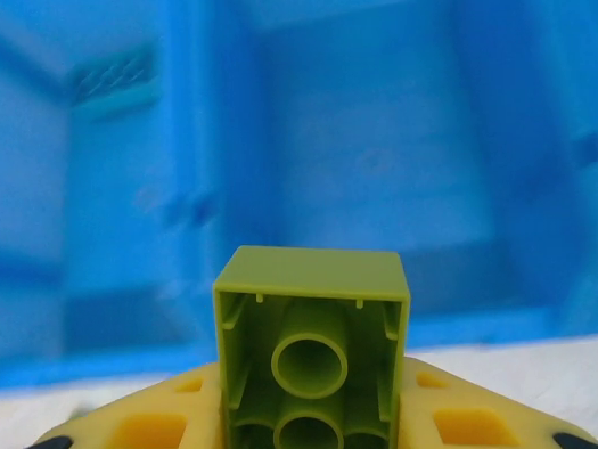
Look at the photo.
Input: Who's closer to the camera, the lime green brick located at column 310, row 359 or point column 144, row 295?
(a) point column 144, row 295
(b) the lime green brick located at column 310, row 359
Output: (b)
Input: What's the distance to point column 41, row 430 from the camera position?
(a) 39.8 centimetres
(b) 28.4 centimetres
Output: (b)
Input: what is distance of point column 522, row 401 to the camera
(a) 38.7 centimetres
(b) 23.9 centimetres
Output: (b)
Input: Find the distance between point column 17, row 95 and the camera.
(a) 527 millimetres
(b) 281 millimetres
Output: (b)
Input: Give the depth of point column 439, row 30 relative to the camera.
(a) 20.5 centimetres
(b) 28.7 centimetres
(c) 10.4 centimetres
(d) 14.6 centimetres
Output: (b)
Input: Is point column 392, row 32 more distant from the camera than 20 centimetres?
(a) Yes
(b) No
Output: (a)
